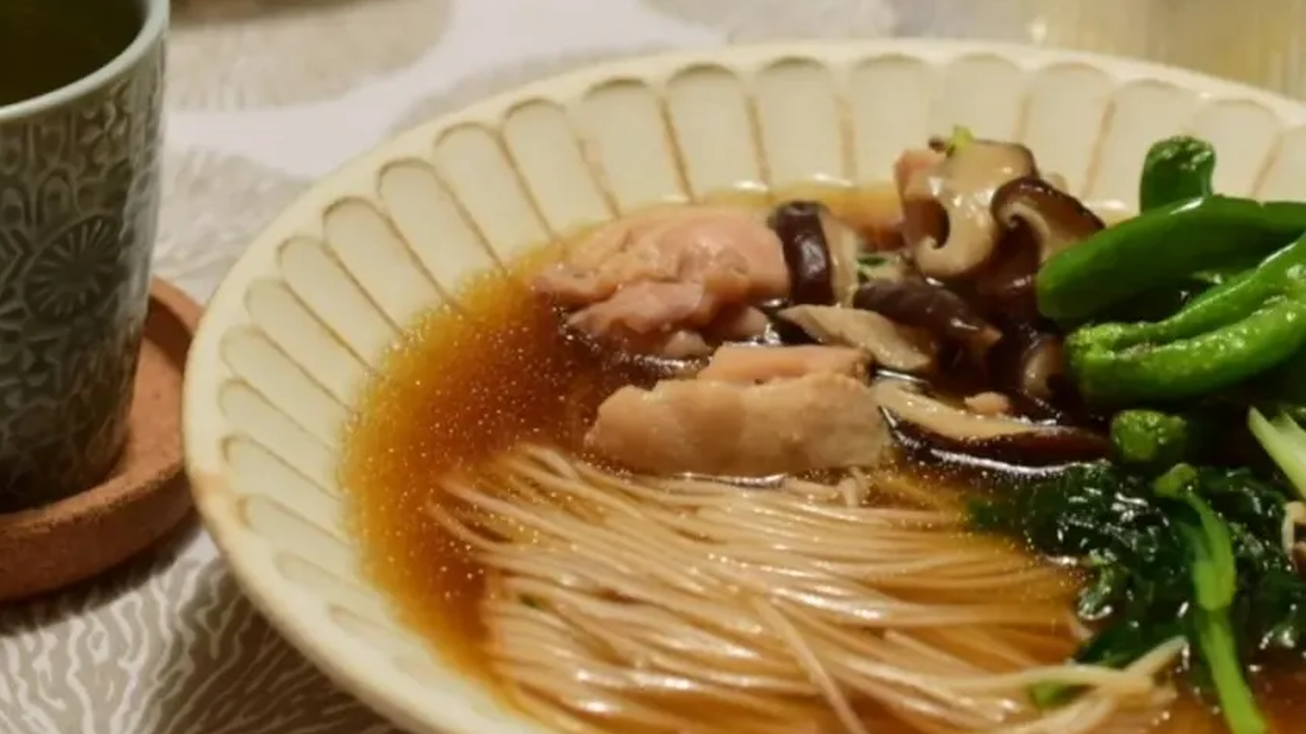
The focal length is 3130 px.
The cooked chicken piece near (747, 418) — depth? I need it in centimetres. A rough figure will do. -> Depth: 48 centimeters.
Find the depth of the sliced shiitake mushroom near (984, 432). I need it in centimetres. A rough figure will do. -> 49 centimeters.
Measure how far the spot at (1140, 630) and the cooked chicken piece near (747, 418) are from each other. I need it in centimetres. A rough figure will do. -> That's roughly 7 centimeters.
